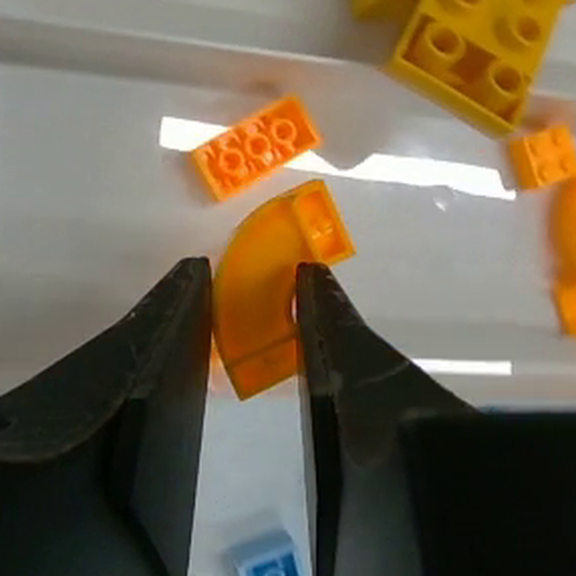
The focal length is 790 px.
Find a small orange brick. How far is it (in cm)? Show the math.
Location: (544, 160)
Opposite edges: (514, 167), (574, 148)
Size in the image = √((574 − 514)² + (167 − 148)²) = 63 px
Real size ≈ 1.8 cm
Distance = focal length × real size ÷ size in the image = 790 × 1.8 ÷ 63 = 22.6 cm
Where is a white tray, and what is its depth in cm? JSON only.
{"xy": [115, 35], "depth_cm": 17.6}
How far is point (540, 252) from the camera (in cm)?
23.7
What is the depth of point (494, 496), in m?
0.03
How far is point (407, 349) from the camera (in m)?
0.22
